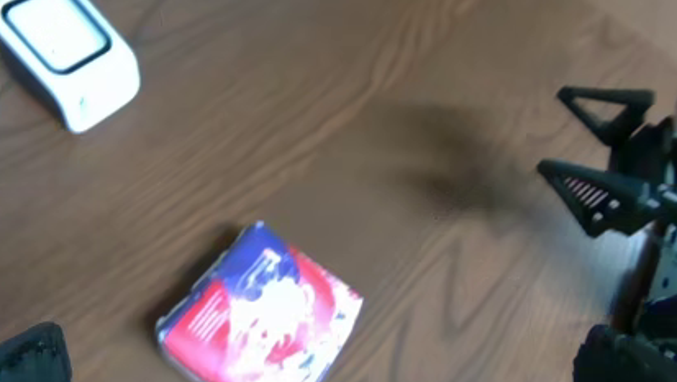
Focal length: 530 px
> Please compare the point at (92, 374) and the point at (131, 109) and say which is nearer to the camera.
point at (92, 374)
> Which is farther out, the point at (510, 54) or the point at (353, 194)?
point at (510, 54)
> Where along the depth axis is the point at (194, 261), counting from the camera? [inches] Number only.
19.6
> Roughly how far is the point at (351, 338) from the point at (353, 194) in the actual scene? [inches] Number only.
6.2
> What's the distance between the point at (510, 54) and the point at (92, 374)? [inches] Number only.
27.0
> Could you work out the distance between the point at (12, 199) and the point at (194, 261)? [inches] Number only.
6.8
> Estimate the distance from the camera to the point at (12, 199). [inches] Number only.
18.6
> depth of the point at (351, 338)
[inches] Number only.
20.0
